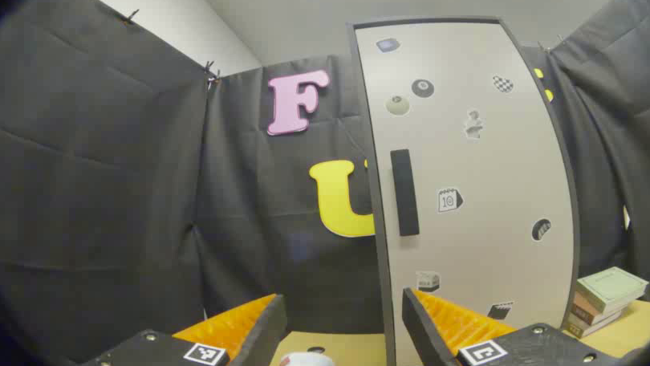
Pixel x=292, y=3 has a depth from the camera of 188 cm.
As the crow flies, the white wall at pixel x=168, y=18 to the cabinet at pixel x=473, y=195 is 214 cm.
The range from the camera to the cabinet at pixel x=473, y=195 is 38 cm.
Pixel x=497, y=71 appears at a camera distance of 38 cm.
